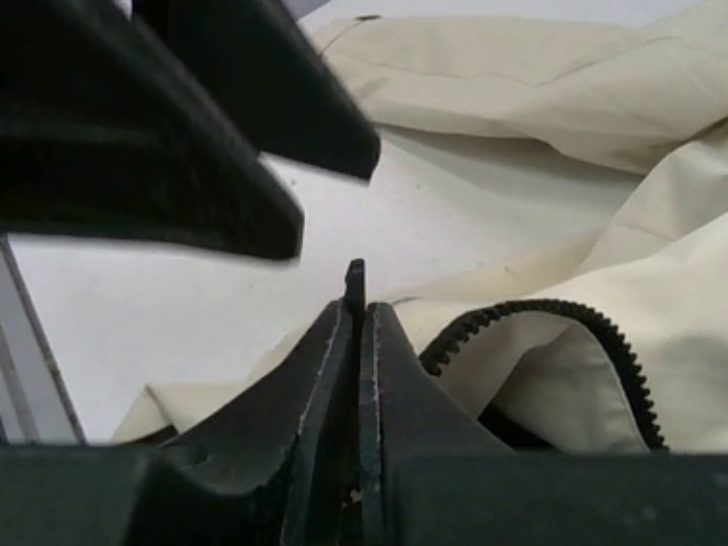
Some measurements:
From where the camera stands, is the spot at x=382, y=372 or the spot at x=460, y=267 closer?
The spot at x=382, y=372
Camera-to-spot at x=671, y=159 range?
36.3 cm
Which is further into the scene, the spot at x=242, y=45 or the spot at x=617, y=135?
The spot at x=617, y=135
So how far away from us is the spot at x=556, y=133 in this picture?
42.6 cm
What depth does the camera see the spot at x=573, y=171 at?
47.3 cm
